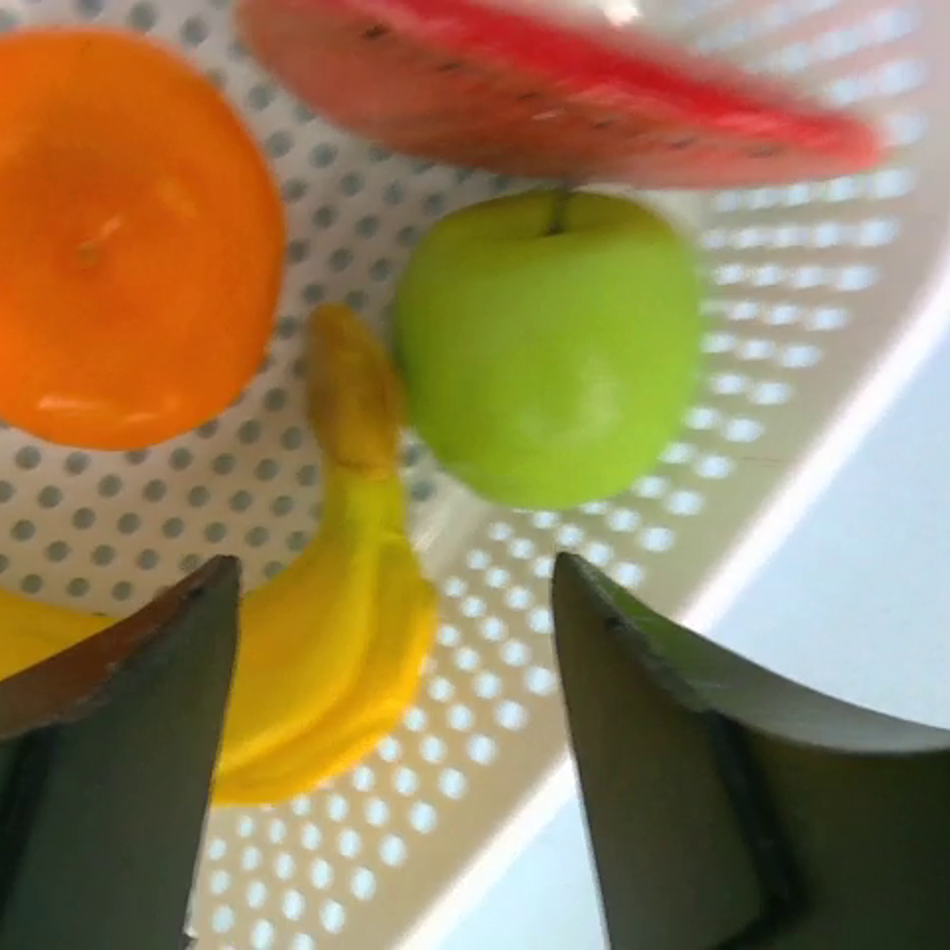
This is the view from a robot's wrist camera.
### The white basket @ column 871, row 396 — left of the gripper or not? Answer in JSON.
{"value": false}

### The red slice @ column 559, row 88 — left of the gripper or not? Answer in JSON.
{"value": false}

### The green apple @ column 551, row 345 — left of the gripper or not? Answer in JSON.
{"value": false}

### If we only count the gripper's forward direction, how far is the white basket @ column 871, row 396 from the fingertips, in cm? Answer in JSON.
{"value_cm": 4.4}

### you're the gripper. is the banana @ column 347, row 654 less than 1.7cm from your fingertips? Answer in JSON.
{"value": false}

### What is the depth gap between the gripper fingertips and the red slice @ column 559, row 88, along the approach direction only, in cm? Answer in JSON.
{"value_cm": 7.0}

